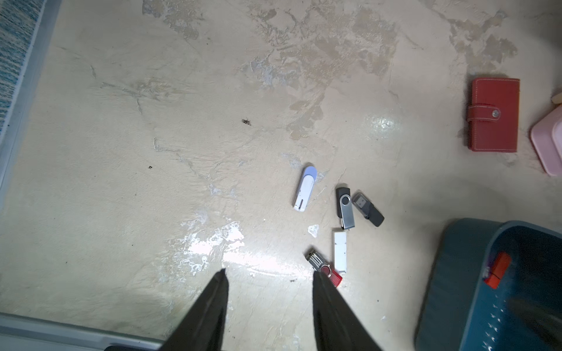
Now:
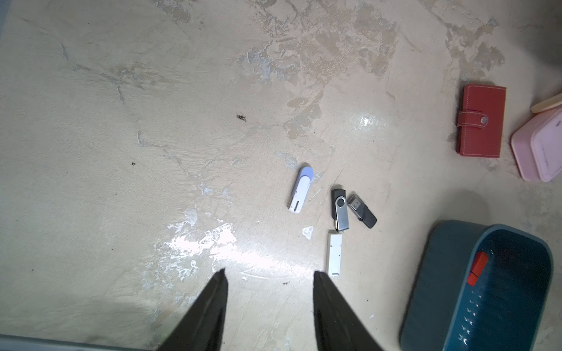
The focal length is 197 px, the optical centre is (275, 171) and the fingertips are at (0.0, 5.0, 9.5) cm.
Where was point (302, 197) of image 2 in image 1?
[306, 196]
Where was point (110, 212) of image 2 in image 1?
[130, 211]
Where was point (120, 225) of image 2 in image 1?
[139, 222]
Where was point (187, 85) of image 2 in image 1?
[196, 94]
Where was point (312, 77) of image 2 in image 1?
[313, 81]
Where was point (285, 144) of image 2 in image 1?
[289, 146]
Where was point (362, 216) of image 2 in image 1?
[368, 214]
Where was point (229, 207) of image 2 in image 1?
[236, 206]
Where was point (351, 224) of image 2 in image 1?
[357, 222]
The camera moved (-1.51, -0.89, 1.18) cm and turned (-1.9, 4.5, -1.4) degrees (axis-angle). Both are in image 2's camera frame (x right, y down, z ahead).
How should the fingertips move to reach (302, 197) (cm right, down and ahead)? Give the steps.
Same point in image 1: (306, 196)
Lens distortion: small
Corrected for the turn = (306, 196) rotated by (1.9, -4.5, 1.4) degrees = (290, 190)
Shift in x = 290 - 302 = -12 px
Pixels from centre = 290 - 275 = 15 px
Depth = (focal length * move right - pixels from centre * move ahead) / shift = (197 * (-1.51) - 15 * 1.18) / (-12) = (-297.47 - 17.7) / (-12) = -315.17 / (-12) = 26.3 cm
Right of the camera ~ 3.6 cm
Down from the camera ~ 3.3 cm
Offset = (right, down, depth) - fingertips = (3.6, 3.3, 26.3) - (0.0, 5.0, 9.5) = (3.6, -1.7, 16.8) cm
Would closing now pinch that exact spot? no
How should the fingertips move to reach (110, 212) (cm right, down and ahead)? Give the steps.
Same point in image 1: (130, 211)
Lens distortion: small
Corrected for the turn = (130, 211) rotated by (1.9, -4.5, 1.4) degrees = (105, 203)
Shift in y = 203 - 212 = -9 px, too small to triangulate
Depth ~ 21.9 cm
Right of the camera ~ -18.4 cm
Down from the camera ~ 4.3 cm
Offset = (right, down, depth) - fingertips = (-18.4, 4.3, 21.9) - (0.0, 5.0, 9.5) = (-18.4, -0.7, 12.4) cm
Would closing now pinch that exact spot? no
